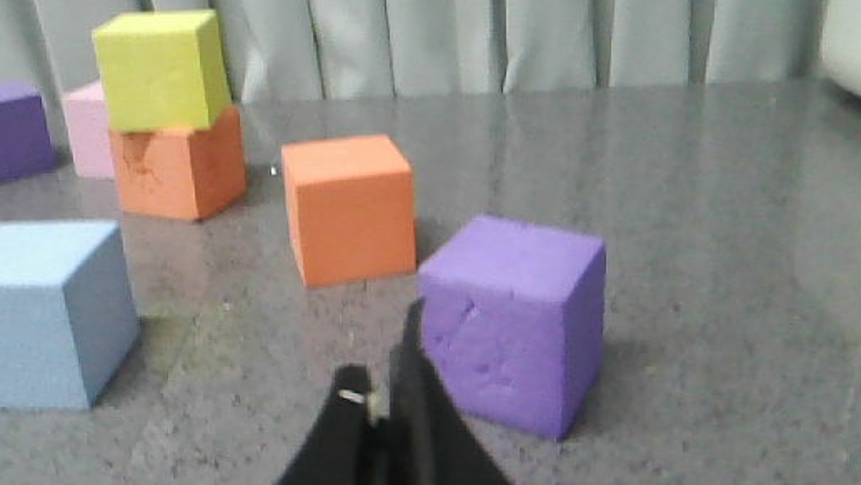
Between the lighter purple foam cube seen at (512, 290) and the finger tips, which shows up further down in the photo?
The finger tips are further down in the photo.
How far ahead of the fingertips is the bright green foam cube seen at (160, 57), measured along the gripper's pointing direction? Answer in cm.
Around 39.0 cm forward.
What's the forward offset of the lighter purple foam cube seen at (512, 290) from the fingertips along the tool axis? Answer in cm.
17.1 cm along the approach axis.
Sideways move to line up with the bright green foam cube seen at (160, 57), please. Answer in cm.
13.1 cm to the left.
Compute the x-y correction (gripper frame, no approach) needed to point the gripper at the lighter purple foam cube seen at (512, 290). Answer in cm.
Move the gripper 4.7 cm to the right and 6.5 cm down.
